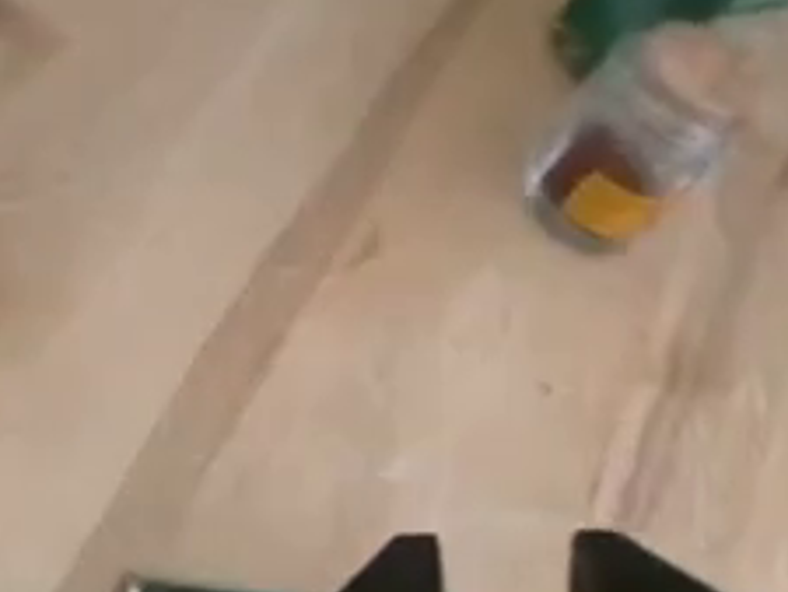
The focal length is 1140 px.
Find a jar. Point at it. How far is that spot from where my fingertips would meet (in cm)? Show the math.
Where the fingertips would meet: pixel (475, 590), depth ≈ 11.0 cm
Jar: pixel (646, 131), depth ≈ 29.2 cm
Ahead = object depth - fingertip depth = 29.2 - 11.0 = 18.2 cm
Right of the fingertips ≈ 6.1 cm
Down from the fingertips ≈ -8.6 cm
Straight-line distance = √(ahead² + right² + down²) = √(18.2² + 6.1² + (-8.6)²) = 21.0 cm
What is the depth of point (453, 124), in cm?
33.8
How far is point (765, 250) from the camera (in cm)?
36.6
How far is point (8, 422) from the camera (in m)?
0.247
